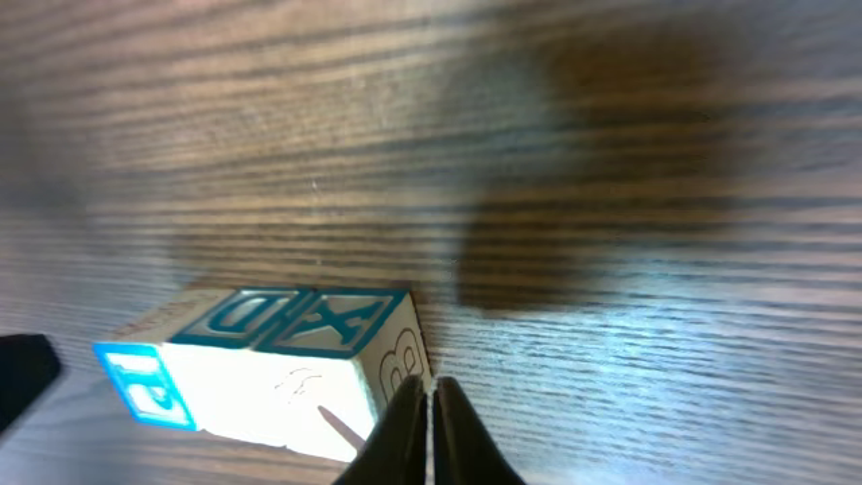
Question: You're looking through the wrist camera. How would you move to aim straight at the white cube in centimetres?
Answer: left 3.7, up 0.3

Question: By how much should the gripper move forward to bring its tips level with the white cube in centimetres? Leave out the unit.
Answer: 0.7

